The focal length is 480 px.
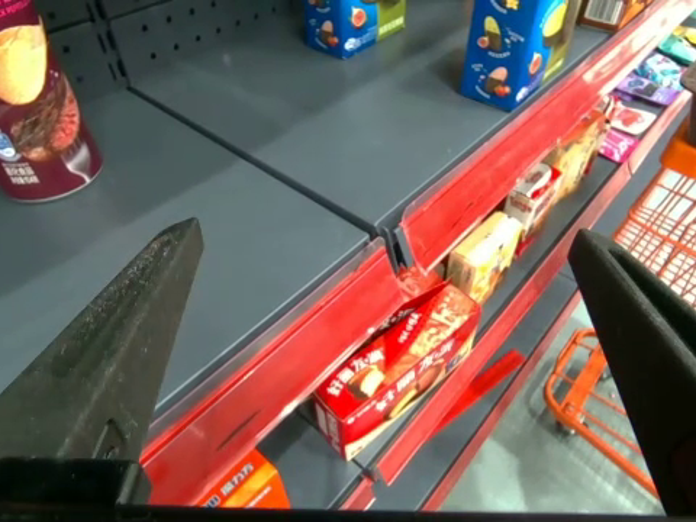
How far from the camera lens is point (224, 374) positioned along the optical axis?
228mm

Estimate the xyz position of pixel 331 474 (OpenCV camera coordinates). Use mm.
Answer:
(-20, 262, 582)

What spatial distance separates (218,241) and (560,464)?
1.030m

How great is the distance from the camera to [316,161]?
0.334 m

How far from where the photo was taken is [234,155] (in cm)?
34.1

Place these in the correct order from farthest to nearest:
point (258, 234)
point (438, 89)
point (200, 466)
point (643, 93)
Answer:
point (643, 93) > point (438, 89) > point (258, 234) > point (200, 466)

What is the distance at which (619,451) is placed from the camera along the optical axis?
1.038 metres

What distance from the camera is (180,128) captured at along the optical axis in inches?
14.31

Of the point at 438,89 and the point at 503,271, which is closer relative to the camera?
the point at 438,89

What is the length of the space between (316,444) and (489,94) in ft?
1.501

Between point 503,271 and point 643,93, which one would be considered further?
point 643,93

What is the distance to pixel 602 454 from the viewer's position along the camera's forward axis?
102.7 centimetres

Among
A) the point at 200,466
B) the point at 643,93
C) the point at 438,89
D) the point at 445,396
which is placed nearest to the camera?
the point at 200,466

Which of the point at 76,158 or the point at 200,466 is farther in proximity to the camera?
the point at 76,158

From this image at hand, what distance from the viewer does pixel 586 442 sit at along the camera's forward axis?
106.8 centimetres

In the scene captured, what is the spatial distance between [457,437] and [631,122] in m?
0.744

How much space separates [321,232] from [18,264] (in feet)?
0.580

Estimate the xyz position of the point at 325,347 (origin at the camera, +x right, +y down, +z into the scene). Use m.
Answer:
(-0.012, 0.047, 0.264)

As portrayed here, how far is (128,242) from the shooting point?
0.286 metres

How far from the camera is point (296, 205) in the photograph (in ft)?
1.003

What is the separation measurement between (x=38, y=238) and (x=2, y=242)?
2.2 centimetres

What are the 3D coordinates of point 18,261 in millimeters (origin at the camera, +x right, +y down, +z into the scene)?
(-192, 0, 277)

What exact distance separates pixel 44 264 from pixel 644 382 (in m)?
0.298
